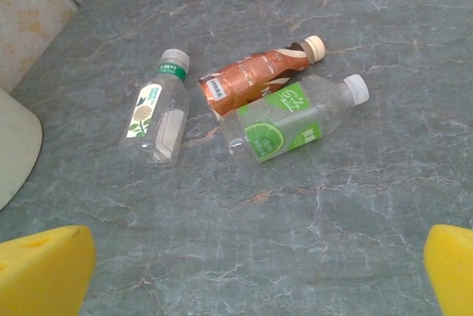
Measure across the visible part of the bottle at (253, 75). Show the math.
Physical span ≈ 16.3 cm
Opposite edges: (207, 99), (323, 42)
Span in pixels = sqrt((323 - 207)^2 + (99 - 42)^2) = 129 px
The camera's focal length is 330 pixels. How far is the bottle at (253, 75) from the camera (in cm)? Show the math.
Depth = focal length * physical span / span in pixels = 330 * 16.3 / 129 = 41.7 cm
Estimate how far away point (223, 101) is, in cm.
38.2
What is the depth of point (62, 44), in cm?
65.4
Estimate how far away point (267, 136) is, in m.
0.337
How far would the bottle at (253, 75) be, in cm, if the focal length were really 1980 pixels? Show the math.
Depth = focal length * physical span / span in pixels = 1980 * 16.3 / 129 = 250.2 cm
